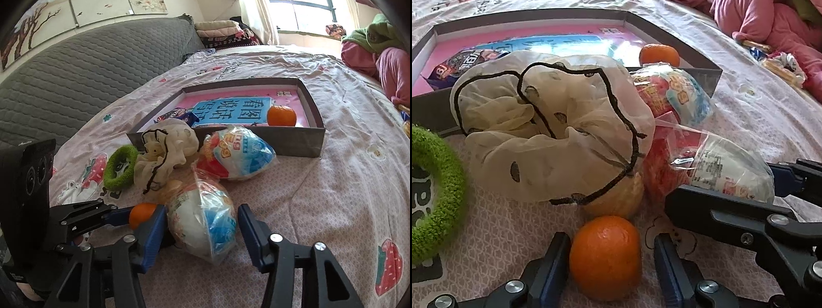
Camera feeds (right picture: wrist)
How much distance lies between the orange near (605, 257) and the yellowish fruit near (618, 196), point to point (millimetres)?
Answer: The distance is about 31 mm.
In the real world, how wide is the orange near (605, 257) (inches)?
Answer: Something like 1.2 in.
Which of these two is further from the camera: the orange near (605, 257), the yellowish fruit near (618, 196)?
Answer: The yellowish fruit lies farther out.
